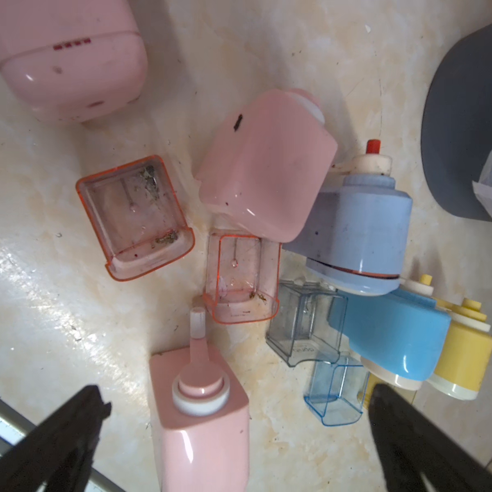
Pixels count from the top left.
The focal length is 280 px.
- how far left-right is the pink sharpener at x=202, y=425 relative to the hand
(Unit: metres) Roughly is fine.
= 0.02 left
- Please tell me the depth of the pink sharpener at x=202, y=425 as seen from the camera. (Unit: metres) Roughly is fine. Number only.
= 0.15
